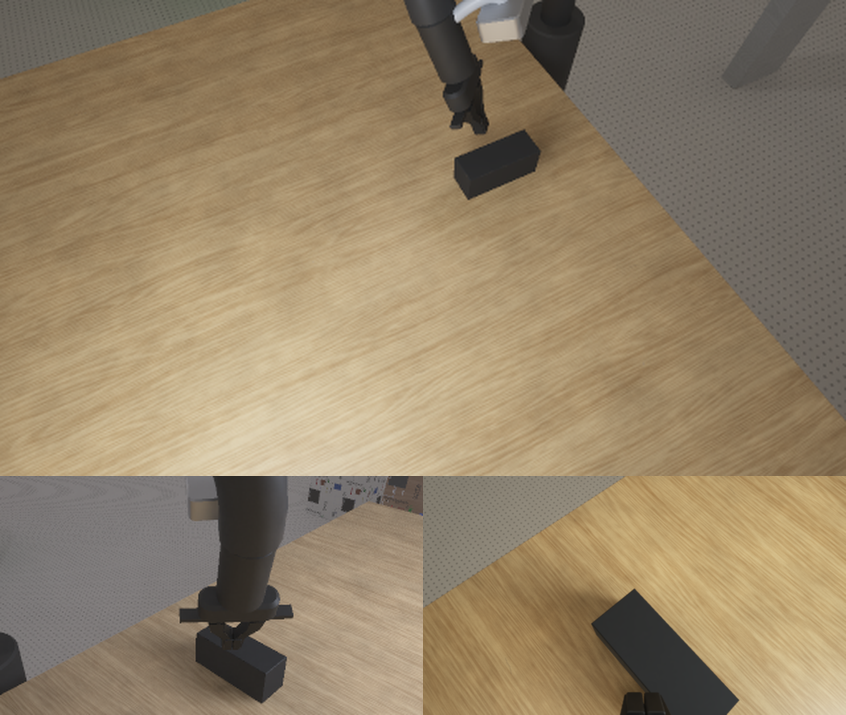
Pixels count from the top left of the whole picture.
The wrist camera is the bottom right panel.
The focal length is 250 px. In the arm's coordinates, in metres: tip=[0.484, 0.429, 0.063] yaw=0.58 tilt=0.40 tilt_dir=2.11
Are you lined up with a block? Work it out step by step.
Block: at (661, 659)
Where the gripper would land: (635, 698)
Gap right in the picture ~ 0.014 m
Gap up in the picture ~ 0.027 m
Picture right, in the arm's axes = (cos(yaw), sin(yaw)) = (cos(0.58), sin(0.58)) = (0.836, 0.548)
Picture up, in the arm's axes = (-sin(yaw), cos(yaw)) = (-0.548, 0.836)
Move = gap right * picture right + gap up * picture up = 0.014 * (0.836, 0.548) + 0.027 * (-0.548, 0.836) = (-0.003, 0.030) m
New position = tip + move = (0.484, 0.429) + (-0.003, 0.030) = (0.481, 0.459) m
Length of the move = sqrt((-0.003)**2 + 0.030**2) = 0.030 m
Lined up (within 0.02 m)? 0.030 >= 0.02, so no
